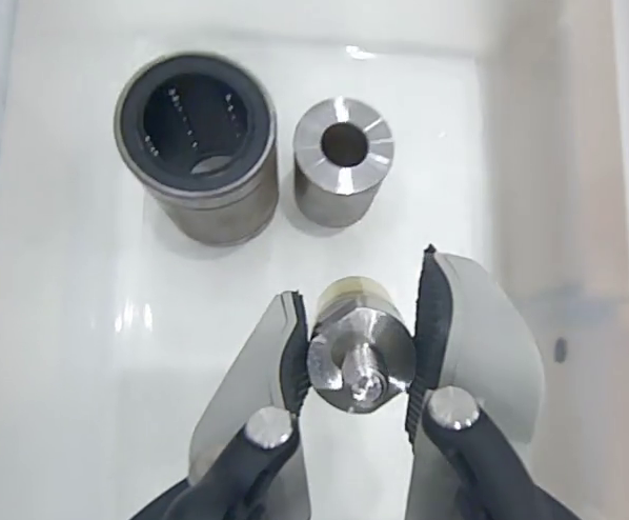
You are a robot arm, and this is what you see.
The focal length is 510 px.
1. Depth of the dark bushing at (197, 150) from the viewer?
0.222 metres
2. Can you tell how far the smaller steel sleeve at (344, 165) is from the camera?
0.209 metres
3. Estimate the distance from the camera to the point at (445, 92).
0.255 metres
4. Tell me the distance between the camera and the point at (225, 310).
0.232 metres
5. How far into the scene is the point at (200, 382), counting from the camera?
0.225 metres
